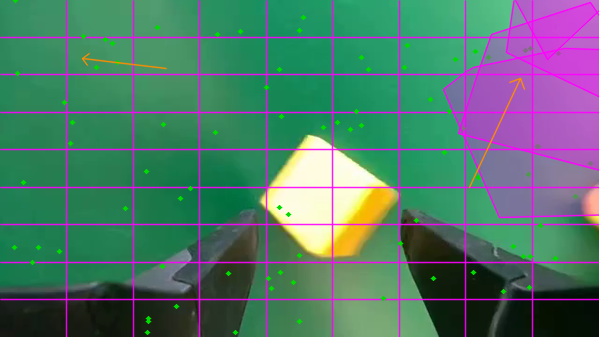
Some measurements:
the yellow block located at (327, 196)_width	4.3 cm
